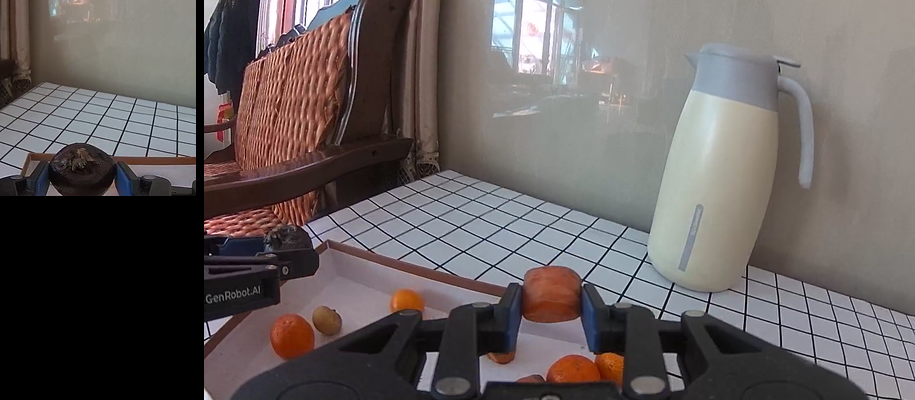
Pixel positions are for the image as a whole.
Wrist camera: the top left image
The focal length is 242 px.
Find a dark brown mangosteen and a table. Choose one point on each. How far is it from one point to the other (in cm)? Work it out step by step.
Dark brown mangosteen: pixel (81, 174), depth ~ 13.3 cm
Table: pixel (83, 118), depth ~ 44.8 cm
Gap in the image plane ~ 2.0 cm
Depth gap = 44.8 - 13.3 = 31.5 cm
Total distance = sqrt(gap in the image plane**2 + depth gap**2) = sqrt(2.0**2 + 31.5**2) = 31.6 cm
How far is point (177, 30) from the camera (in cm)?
49.7
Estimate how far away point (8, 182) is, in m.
0.094
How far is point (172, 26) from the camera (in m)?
0.498
